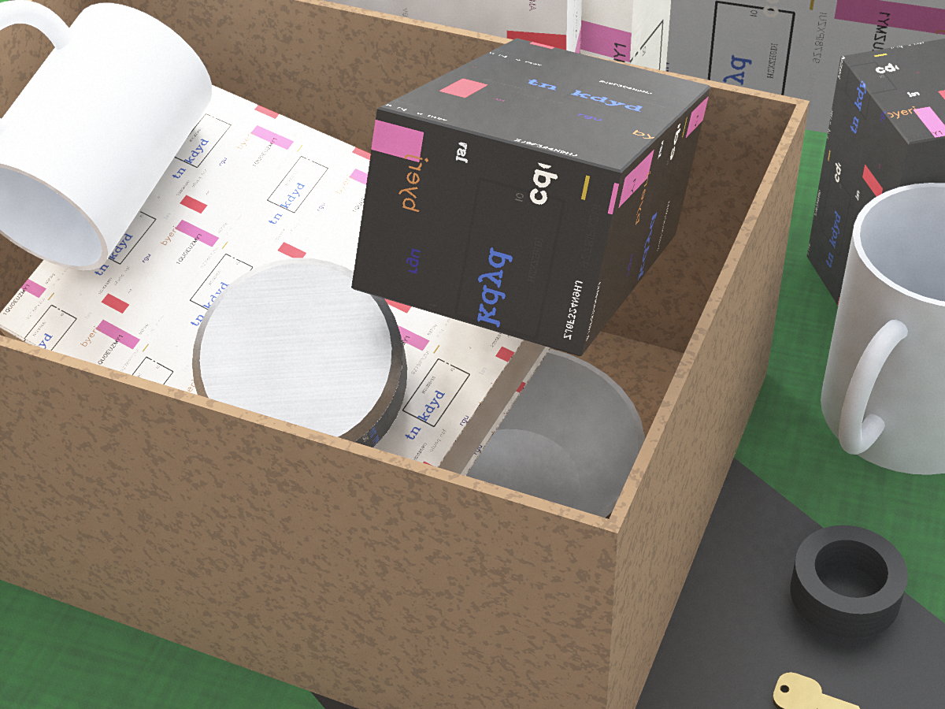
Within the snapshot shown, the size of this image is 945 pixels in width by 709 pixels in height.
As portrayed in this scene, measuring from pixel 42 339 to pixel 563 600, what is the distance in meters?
0.291

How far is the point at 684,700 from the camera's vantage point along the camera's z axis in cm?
63.9

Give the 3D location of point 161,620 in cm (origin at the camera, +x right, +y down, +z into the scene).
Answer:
(-13.7, 11.7, 65.9)

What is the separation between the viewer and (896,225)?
0.723 meters

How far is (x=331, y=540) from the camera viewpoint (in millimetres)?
560

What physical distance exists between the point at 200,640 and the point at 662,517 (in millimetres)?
219

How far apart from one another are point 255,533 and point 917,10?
77.7 centimetres

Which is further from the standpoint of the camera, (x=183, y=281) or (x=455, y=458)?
(x=183, y=281)

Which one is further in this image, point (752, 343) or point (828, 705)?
point (752, 343)

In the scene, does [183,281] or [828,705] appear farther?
[183,281]

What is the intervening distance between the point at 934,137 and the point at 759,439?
16.8 cm

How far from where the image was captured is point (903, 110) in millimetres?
713

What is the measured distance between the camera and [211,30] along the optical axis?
2.509ft

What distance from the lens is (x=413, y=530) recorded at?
0.535 m

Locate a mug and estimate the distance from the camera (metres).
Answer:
(892, 335), 0.659 metres

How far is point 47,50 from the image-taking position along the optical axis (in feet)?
2.486

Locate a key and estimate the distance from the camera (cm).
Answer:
[804,695], 63.6 cm

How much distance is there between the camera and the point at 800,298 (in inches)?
32.17

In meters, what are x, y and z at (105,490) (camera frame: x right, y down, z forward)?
(-0.148, 0.055, 0.602)
